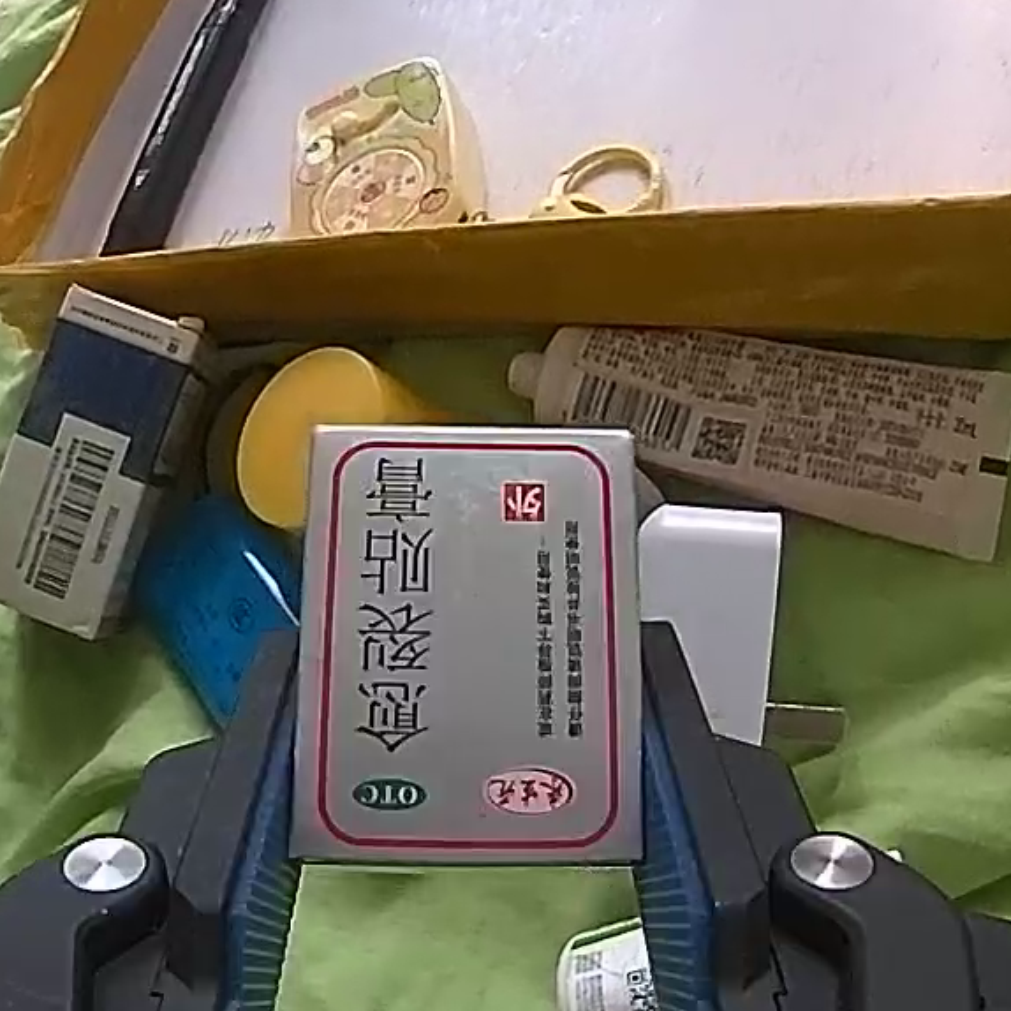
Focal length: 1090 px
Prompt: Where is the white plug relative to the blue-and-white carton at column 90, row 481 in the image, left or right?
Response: Right.

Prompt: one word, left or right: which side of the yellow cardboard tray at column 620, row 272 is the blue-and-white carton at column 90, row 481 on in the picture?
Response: Left.

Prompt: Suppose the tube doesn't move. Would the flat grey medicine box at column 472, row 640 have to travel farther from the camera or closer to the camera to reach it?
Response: Farther.

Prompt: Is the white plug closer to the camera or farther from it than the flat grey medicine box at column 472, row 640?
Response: Farther.

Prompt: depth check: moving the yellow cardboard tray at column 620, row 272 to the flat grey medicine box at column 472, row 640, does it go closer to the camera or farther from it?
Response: Closer.

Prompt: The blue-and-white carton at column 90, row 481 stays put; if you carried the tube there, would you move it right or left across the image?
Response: Left.

